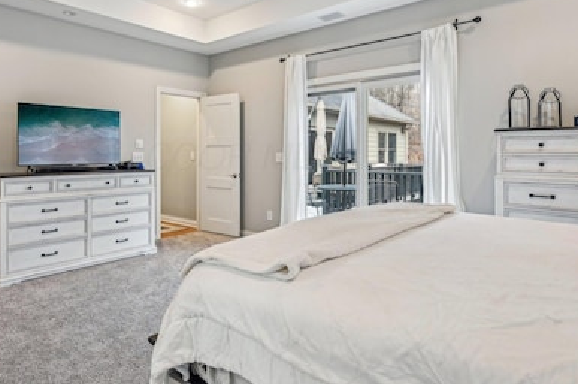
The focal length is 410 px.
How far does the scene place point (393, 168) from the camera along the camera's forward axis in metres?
4.89

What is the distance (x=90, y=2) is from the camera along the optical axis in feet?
13.2

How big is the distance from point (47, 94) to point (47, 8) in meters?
0.92

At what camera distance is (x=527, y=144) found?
11.0 ft

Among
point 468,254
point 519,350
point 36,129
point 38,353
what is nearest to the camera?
point 519,350

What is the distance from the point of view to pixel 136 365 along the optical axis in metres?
2.33

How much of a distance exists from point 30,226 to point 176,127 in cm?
357

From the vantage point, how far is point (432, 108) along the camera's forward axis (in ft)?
13.7

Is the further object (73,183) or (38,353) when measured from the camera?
(73,183)

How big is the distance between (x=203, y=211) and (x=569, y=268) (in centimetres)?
505

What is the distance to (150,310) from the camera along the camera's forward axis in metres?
3.13

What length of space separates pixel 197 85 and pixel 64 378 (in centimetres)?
460

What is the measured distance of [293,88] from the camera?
510 centimetres

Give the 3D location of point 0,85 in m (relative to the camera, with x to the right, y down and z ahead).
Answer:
(-2.99, -1.09, 3.87)

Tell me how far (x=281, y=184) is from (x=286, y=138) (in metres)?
0.63

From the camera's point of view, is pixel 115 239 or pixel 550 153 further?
pixel 115 239

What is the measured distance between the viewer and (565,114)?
367 cm

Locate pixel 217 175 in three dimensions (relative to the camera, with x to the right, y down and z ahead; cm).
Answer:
(-106, -25, 590)

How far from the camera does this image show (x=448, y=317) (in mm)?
1092

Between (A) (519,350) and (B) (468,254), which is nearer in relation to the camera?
(A) (519,350)

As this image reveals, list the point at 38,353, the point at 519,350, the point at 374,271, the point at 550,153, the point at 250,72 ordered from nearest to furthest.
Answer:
the point at 519,350 → the point at 374,271 → the point at 38,353 → the point at 550,153 → the point at 250,72

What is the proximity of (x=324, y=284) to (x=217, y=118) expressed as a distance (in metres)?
4.82

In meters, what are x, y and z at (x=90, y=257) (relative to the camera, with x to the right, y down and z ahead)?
(-2.08, 0.68, 4.15)
